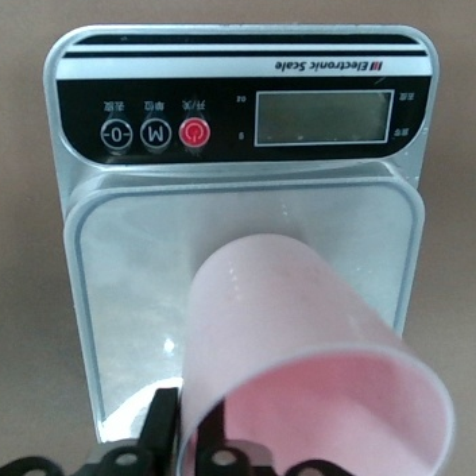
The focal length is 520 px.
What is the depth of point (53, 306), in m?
0.26
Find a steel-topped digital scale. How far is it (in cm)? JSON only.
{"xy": [246, 185], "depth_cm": 20.6}
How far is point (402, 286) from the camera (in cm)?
23.8
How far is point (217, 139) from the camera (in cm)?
20.2
